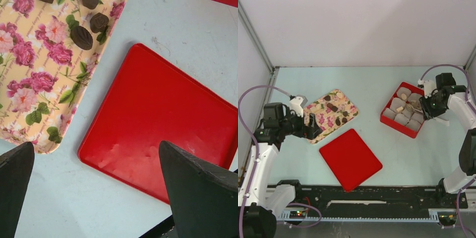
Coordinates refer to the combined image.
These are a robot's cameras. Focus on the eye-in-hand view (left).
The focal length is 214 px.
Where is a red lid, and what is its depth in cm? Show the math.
Position in the image: (165, 129)
Opposite edges: (137, 189), (194, 79)
Span in the image = √((194 − 137)² + (189 − 79)²) = 124 px
Physical span ≈ 20.3 cm
Distance from the camera = focal length × physical span ÷ span in the image = 214 × 20.3 ÷ 124 = 35.0 cm
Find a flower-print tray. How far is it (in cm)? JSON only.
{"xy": [11, 65], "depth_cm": 28.5}
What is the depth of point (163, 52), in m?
0.35
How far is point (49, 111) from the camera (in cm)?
29.7
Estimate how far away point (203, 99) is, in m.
0.36
